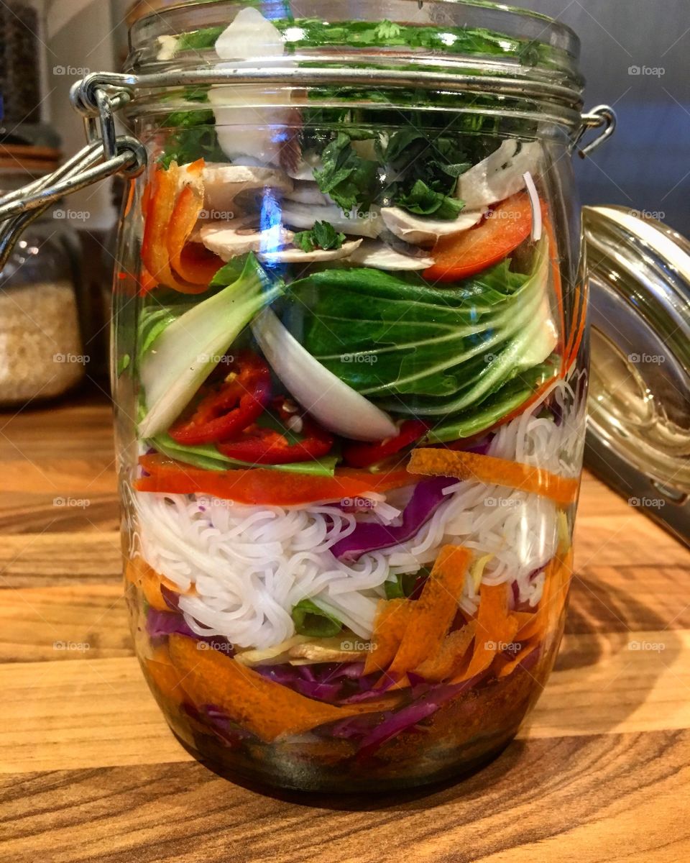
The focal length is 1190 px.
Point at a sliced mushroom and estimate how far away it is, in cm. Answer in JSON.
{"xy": [264, 242], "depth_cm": 26.4}
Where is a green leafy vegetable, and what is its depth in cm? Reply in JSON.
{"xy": [428, 334], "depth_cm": 26.3}
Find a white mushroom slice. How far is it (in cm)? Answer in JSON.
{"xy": [250, 98], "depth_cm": 26.9}
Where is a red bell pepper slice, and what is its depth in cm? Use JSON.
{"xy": [264, 483], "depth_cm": 26.6}
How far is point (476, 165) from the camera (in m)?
0.271
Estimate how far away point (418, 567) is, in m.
0.272
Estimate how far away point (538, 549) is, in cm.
29.5
